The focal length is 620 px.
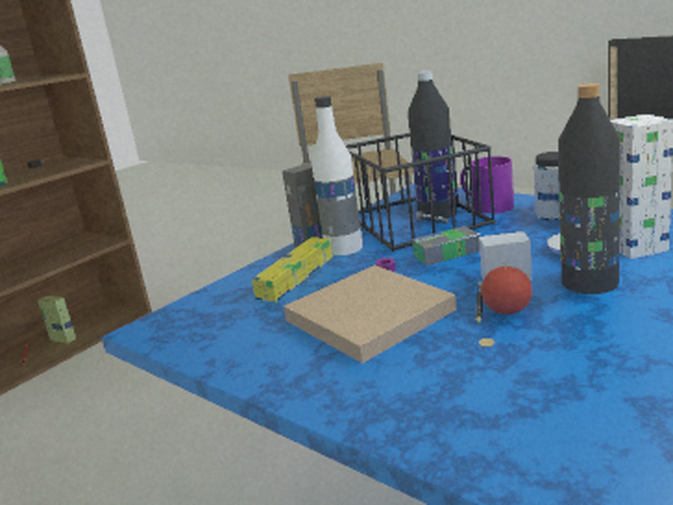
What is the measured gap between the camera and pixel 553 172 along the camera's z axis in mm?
1173

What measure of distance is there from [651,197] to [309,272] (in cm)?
60.4

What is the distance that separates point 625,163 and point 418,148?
437mm

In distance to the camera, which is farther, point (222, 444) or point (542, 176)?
point (222, 444)

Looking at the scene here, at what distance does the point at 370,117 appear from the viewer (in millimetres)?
2753

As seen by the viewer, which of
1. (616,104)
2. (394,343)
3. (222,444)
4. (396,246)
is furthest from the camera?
(616,104)

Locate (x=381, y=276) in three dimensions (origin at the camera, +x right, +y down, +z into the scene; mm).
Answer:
(76, 39, 1021)

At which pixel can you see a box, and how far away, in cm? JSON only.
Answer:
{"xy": [291, 269], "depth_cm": 108.5}

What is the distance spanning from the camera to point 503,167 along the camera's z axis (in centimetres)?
126.6

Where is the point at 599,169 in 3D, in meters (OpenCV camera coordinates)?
(0.374, -0.118, 0.839)

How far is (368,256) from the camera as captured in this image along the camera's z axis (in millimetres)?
1183

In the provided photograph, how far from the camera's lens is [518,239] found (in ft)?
3.184

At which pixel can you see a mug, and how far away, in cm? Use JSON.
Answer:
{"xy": [500, 180], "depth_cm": 127.3}

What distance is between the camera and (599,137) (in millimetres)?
827

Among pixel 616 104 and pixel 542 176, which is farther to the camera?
pixel 616 104

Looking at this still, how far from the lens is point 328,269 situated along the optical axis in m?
1.153

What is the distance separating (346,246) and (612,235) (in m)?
0.503

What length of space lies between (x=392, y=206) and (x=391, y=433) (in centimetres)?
81.4

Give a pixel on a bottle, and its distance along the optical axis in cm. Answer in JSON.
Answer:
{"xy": [588, 197], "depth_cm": 85.7}

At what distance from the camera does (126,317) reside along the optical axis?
259.8 cm
